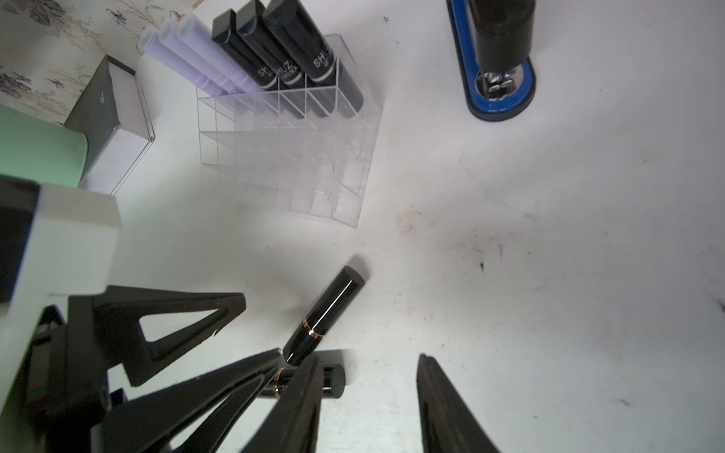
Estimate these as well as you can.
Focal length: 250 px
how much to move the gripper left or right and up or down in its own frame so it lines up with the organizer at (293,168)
left 2.8 in, up 1.0 in
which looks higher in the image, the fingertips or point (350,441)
the fingertips
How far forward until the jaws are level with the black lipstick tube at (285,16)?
3.6 in
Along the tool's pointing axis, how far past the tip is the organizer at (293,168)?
6.8 in
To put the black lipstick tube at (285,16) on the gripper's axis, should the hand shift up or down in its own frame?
up
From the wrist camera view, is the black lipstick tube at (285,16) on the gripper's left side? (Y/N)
Y
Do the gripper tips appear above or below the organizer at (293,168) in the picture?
below
